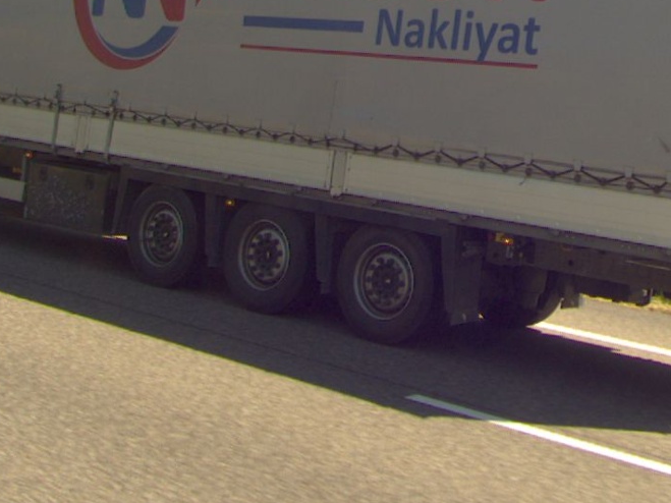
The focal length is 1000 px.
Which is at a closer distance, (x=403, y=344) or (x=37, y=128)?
(x=403, y=344)

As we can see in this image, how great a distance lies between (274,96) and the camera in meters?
8.82

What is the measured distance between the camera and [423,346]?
827 centimetres

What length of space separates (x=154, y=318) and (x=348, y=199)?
1.77 meters

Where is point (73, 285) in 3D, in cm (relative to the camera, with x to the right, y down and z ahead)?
(-228, 27, 944)

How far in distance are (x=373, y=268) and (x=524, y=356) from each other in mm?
1502

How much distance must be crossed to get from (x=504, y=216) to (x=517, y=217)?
0.11 metres

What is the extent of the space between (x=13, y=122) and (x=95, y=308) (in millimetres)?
3500

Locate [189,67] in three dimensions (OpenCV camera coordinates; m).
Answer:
(-1.32, -1.64, 9.47)

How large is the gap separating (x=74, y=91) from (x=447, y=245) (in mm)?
4493

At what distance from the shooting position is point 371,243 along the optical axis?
26.8 ft

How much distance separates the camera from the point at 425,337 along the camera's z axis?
866cm

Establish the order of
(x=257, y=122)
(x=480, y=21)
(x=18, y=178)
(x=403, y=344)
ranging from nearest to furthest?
1. (x=480, y=21)
2. (x=403, y=344)
3. (x=257, y=122)
4. (x=18, y=178)

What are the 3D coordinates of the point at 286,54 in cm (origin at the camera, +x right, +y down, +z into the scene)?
(-41, -165, 877)

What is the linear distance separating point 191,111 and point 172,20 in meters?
0.89

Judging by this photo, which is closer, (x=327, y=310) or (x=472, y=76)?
(x=472, y=76)

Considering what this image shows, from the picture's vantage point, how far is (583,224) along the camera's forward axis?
6.91 m

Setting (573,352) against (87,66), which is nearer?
(573,352)

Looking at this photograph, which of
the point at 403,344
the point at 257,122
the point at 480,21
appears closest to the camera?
the point at 480,21

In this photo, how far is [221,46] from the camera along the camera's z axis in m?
9.23

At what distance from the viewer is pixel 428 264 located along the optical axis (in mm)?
7974

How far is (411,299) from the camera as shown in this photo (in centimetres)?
789

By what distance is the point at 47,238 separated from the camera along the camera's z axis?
42.1 ft
